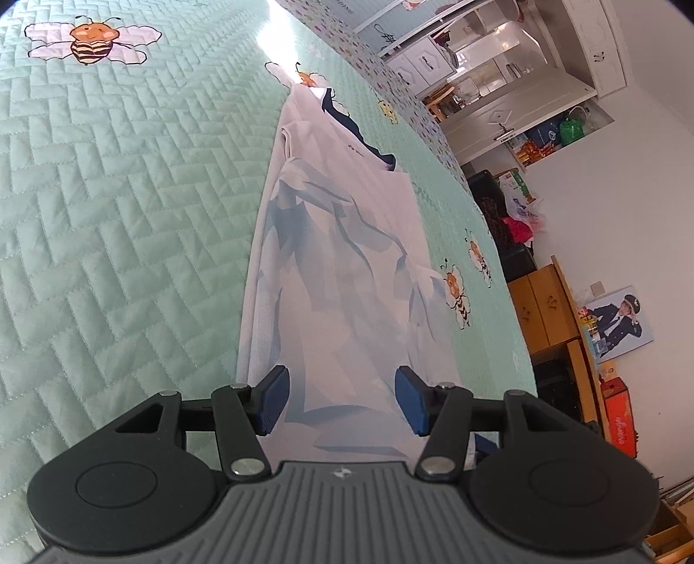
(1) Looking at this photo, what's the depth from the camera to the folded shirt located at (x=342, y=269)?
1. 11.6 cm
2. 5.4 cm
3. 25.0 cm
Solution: 3. 25.0 cm
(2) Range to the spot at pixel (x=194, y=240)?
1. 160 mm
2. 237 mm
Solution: 1. 160 mm
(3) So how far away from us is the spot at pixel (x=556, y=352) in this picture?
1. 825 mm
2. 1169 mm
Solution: 2. 1169 mm
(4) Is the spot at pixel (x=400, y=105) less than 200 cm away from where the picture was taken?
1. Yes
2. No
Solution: 1. Yes
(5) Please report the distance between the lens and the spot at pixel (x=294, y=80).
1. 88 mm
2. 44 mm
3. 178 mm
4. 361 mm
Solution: 4. 361 mm
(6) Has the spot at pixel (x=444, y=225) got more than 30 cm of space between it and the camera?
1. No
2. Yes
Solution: 2. Yes
